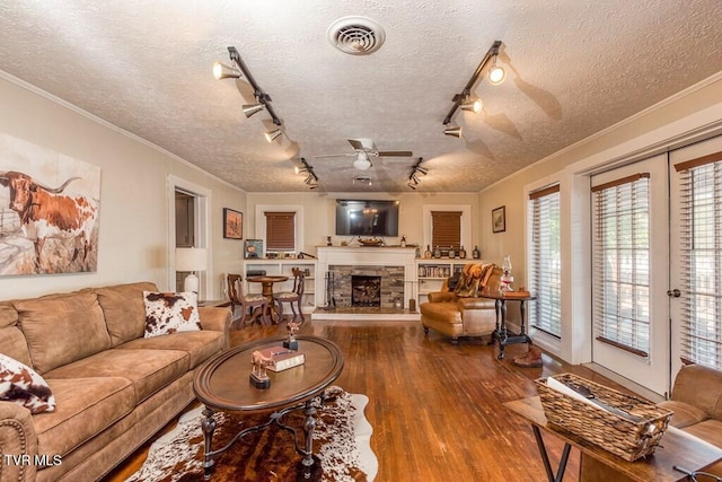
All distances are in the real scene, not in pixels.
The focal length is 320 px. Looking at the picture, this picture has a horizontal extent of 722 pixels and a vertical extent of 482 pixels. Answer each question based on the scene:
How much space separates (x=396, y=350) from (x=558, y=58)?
338 cm

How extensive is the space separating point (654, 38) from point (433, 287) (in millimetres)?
5243

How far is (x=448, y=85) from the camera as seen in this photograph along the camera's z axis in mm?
2305

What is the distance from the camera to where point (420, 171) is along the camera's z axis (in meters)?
4.52

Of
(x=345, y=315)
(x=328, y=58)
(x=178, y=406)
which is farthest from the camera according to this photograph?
(x=345, y=315)

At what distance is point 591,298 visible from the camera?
3.57 m

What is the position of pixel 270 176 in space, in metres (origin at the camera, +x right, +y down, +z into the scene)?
(-1.47, -1.04, 5.23)

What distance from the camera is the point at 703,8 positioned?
1573mm

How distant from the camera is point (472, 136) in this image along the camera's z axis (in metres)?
3.35

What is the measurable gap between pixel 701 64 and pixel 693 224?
1.16 meters

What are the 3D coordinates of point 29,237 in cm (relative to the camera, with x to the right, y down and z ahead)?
(-242, -2, 236)

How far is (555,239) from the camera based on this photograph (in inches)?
156

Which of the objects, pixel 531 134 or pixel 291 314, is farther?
pixel 291 314

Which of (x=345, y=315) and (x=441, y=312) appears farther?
(x=345, y=315)

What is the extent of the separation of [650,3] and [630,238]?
87.2 inches

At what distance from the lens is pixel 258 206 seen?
263 inches

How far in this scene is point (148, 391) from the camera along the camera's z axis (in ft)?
6.63

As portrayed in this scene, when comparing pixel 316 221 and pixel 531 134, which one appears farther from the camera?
pixel 316 221

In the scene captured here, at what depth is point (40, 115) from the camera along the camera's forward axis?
2451 millimetres

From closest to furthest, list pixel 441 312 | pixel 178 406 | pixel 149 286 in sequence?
1. pixel 178 406
2. pixel 149 286
3. pixel 441 312

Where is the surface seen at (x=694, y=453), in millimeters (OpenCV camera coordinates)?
(1018, 648, 984)

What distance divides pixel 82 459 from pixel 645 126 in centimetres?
443

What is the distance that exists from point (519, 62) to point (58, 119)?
3.48m
